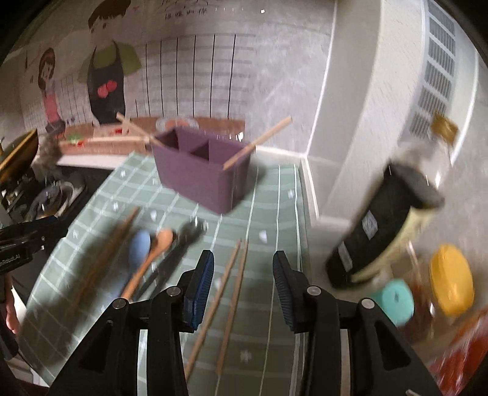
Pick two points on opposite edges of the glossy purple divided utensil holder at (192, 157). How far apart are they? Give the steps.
Actual span ≈ 13.2 cm
Opposite edges: (186, 197), (213, 133)
Apparent span = sqrt((213 - 186)^2 + (197 - 133)^2) = 69 px
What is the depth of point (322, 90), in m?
0.30
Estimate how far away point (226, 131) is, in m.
0.40
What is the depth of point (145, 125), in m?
0.41
